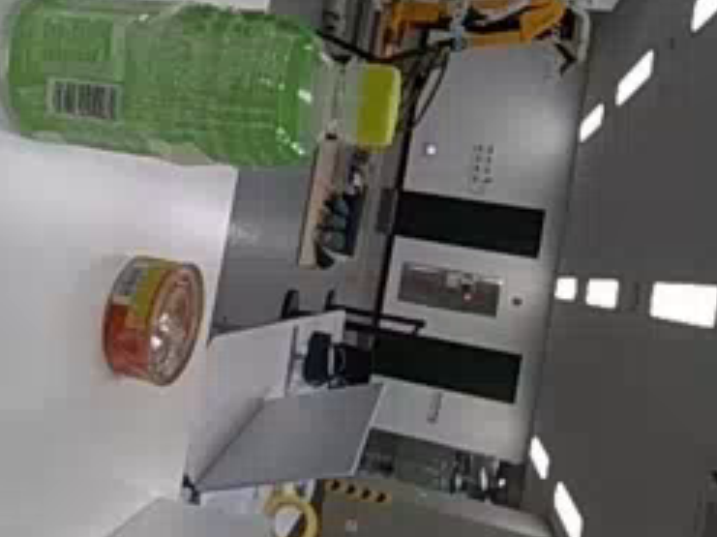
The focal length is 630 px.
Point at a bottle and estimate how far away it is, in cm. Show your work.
Location: (195, 85)
Endpoints: (194, 164), (206, 8)
Size in pixels = √((206 - 194)² + (164 - 8)²) = 156 px
True size ≈ 5.8 cm
Distance = focal length · true size / size in pixels = 630 · 5.8 / 156 = 23.4 cm
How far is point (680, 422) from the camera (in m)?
4.297
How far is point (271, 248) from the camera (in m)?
3.933
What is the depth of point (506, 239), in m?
10.068
